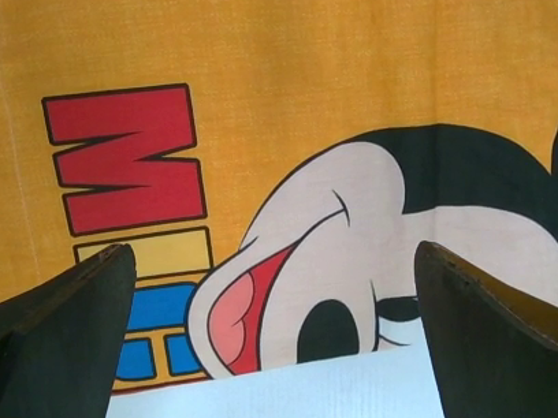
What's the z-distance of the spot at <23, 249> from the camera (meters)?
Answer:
0.285 meters
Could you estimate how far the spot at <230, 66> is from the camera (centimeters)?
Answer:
28.0 centimeters
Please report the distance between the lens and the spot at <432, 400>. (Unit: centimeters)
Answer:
37.6 centimeters
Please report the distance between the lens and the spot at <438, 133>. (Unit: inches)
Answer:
12.4 inches
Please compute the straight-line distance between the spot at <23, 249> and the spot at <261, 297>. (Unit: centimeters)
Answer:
13.6 centimeters
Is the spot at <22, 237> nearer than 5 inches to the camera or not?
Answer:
Nope
